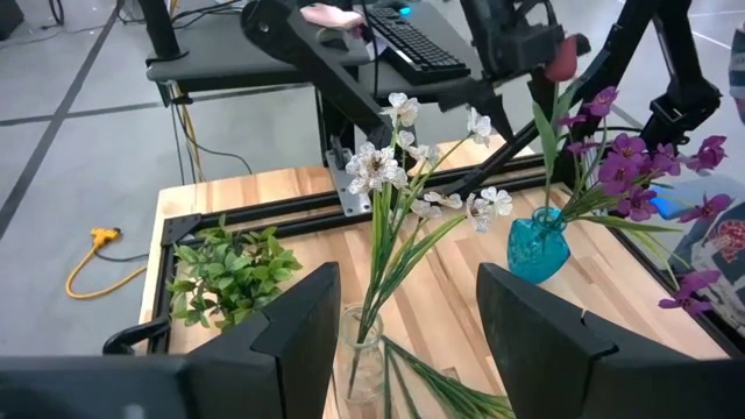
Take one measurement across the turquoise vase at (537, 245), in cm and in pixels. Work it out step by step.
Real span ≈ 8.0 cm
Opposite edges: (508, 245), (567, 245)
Span in pixels = 567 − 508 = 59 px
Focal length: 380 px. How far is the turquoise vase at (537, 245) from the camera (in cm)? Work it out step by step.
Depth = focal length × real span / span in pixels = 380 × 8.0 / 59 = 51.5 cm
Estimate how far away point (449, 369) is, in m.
0.489
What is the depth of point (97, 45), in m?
3.313
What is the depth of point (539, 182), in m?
0.735
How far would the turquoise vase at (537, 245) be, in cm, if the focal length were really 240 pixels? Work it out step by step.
Depth = focal length × real span / span in pixels = 240 × 8.0 / 59 = 32.5 cm
